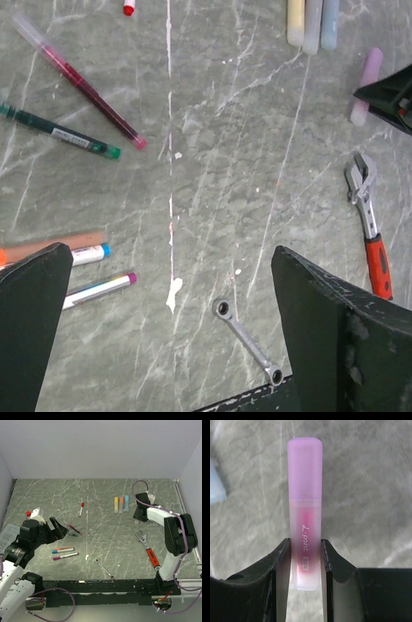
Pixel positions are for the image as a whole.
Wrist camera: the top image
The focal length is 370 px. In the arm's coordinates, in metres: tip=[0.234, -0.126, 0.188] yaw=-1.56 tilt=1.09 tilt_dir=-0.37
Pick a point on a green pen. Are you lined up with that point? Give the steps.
Green pen: at (24, 115)
Going straight down, the gripper lands at: (48, 243)
Gap right in the image ≈ -0.025 m
Gap up in the image ≈ 0.096 m
Image right, in the arm's axes = (cos(yaw), sin(yaw)) = (cos(-1.56), sin(-1.56)) = (0.011, -1.000)
Image up, in the arm's axes = (-sin(yaw), cos(yaw)) = (1.000, 0.011)
Move = gap right · image right + gap up · image up = -0.025 · (0.011, -1.000) + 0.096 · (1.000, 0.011) = (0.096, 0.026) m
Goal = tip + move = (0.234, -0.126) + (0.096, 0.026) = (0.330, -0.100) m
Distance to move = √(0.096² + 0.026²) = 0.099 m
Lined up (within 0.02 m)? 0.099 ≥ 0.02, so no
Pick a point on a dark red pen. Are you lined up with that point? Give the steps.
Dark red pen: at (80, 83)
Going straight down, the gripper lands at: (48, 243)
Gap right in the image ≈ 0.016 m
Gap up in the image ≈ 0.131 m
Image right, in the arm's axes = (cos(yaw), sin(yaw)) = (cos(-1.56), sin(-1.56)) = (0.011, -1.000)
Image up, in the arm's axes = (-sin(yaw), cos(yaw)) = (1.000, 0.011)
Move = gap right · image right + gap up · image up = 0.016 · (0.011, -1.000) + 0.131 · (1.000, 0.011) = (0.131, -0.015) m
Goal = tip + move = (0.234, -0.126) + (0.131, -0.015) = (0.365, -0.141) m
Distance to move = √(0.131² + (-0.015)²) = 0.132 m
Lined up (within 0.02 m)? 0.132 ≥ 0.02, so no
